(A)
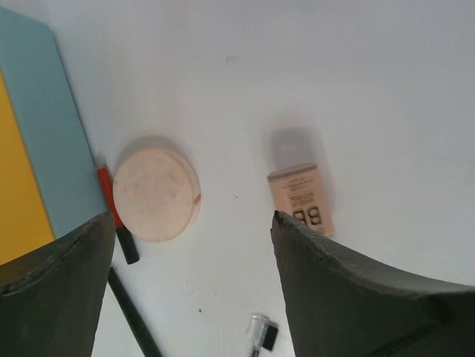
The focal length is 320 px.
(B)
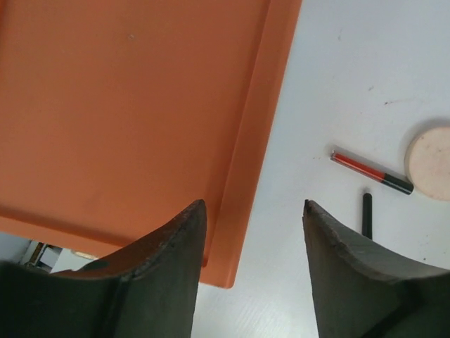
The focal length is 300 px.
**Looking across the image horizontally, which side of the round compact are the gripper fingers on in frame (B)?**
left

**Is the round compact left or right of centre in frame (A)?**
left

